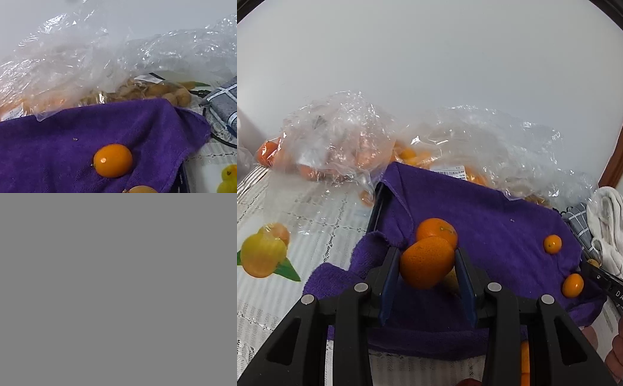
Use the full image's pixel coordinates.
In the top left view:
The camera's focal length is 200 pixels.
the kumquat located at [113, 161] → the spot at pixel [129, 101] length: 8.7 centimetres
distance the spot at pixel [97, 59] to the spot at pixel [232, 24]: 19.4 centimetres
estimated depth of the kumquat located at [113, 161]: 16.9 centimetres
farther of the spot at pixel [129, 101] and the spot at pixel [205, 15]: the spot at pixel [205, 15]
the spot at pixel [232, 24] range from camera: 23.1 centimetres
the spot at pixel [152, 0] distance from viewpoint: 30.9 centimetres
